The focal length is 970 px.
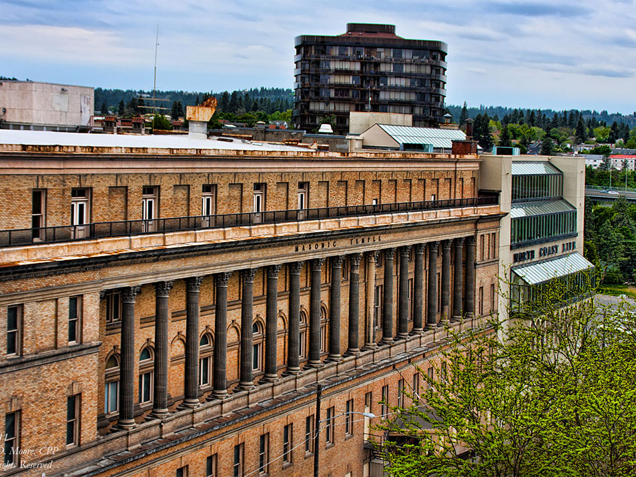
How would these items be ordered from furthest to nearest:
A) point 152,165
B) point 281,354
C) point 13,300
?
point 281,354, point 152,165, point 13,300

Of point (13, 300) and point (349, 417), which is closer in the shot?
point (13, 300)

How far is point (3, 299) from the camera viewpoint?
45.8 metres

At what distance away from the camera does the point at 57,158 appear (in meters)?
50.4

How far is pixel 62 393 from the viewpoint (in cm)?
4895

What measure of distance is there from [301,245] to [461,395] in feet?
61.5

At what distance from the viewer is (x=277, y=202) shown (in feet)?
230

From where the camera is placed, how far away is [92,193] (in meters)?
53.3

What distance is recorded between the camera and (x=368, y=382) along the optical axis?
7810cm

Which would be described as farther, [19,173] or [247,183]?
[247,183]

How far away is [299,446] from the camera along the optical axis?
69.3 m

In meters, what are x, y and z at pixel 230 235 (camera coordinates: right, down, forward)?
(-5.59, -0.21, 62.11)

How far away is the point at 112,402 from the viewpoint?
2191 inches

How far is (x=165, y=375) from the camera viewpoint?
5761 centimetres

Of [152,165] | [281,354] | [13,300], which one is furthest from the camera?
[281,354]

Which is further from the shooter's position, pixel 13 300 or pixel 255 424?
pixel 255 424

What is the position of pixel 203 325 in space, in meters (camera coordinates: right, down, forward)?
(-7.43, 5.66, 62.84)

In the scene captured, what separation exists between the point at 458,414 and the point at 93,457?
20146 millimetres

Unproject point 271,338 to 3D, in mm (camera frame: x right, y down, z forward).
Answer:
(-3230, 7020, 68100)

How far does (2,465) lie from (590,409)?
30050 millimetres

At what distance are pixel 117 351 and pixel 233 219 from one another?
1306 cm

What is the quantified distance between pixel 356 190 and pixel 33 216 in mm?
34660

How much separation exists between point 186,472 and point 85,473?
9.50m
